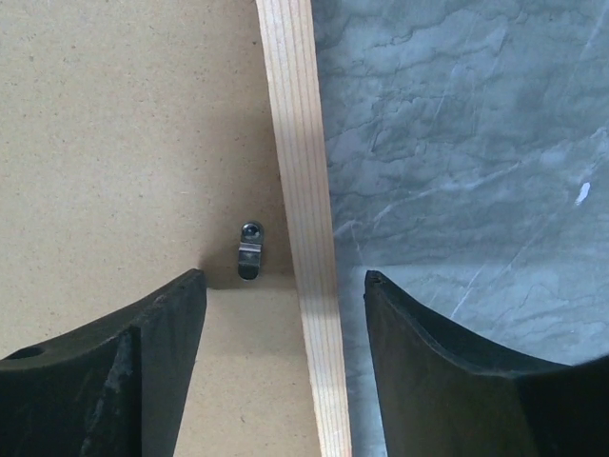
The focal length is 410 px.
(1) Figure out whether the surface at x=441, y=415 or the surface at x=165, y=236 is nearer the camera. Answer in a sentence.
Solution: Between the surface at x=165, y=236 and the surface at x=441, y=415, the one closer to the camera is the surface at x=441, y=415.
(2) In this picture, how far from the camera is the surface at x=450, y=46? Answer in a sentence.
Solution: From the viewpoint of this photo, the surface at x=450, y=46 is 12.6 cm away.
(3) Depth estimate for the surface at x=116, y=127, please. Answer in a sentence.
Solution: Looking through the camera, the surface at x=116, y=127 is about 12.7 cm away.
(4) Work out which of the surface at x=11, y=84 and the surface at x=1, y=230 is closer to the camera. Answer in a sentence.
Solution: Looking at the surface at x=11, y=84 and the surface at x=1, y=230, the camera sits closer to the surface at x=11, y=84.
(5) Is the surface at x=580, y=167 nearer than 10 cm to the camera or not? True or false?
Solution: false
